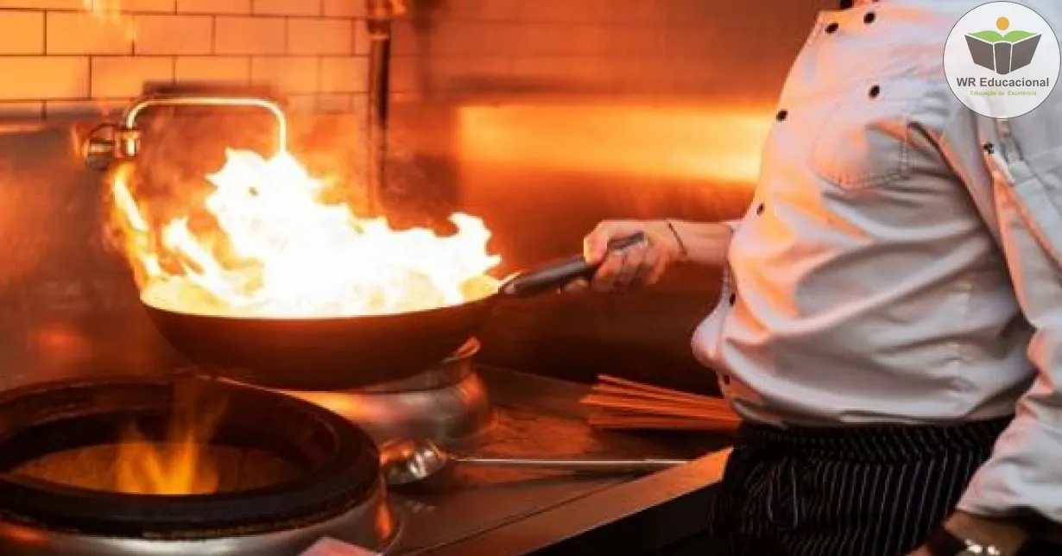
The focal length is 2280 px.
Input: What's the distance to the wok from the camera position? Round it. Reply in plain English.
Output: It's about 7 feet away.
